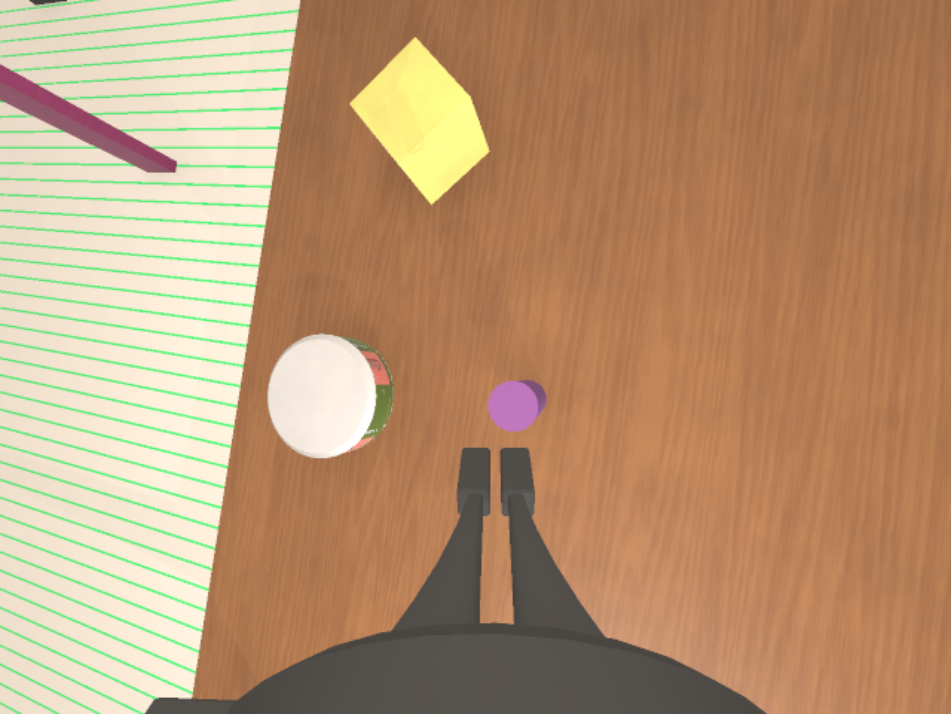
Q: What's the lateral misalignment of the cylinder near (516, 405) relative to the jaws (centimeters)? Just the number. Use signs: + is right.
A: +1.1
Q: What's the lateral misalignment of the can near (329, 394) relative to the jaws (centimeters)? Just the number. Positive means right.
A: -11.0
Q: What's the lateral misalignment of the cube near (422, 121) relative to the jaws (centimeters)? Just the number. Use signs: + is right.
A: -4.5
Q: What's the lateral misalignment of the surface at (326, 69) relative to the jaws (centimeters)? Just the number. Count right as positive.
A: -14.1
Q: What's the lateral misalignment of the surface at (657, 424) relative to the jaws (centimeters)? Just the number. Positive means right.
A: +10.3
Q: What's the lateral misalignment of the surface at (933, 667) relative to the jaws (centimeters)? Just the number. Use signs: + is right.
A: +23.4
